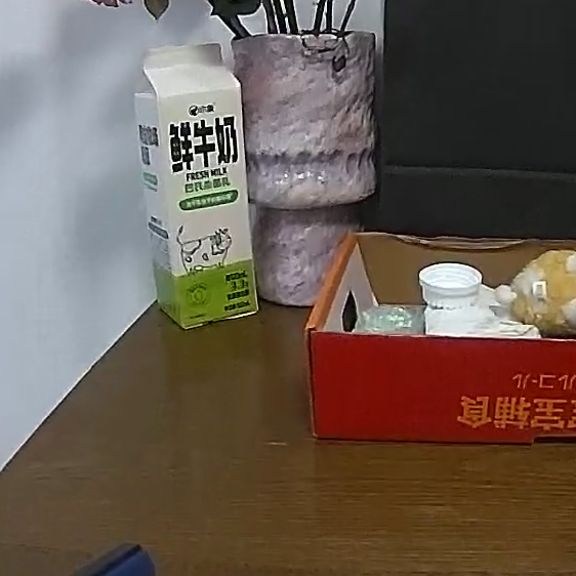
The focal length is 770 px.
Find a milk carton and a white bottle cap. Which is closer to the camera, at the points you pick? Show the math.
Milk carton: at (189, 120), depth ~ 56.9 cm
White bottle cap: at (445, 286), depth ~ 49.4 cm
Depths: 49.4 < 56.9
Answer: white bottle cap
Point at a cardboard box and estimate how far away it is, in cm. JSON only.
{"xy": [377, 387], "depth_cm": 44.1}
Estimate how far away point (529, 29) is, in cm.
57.4
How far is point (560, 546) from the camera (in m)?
0.366
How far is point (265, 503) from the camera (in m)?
0.400
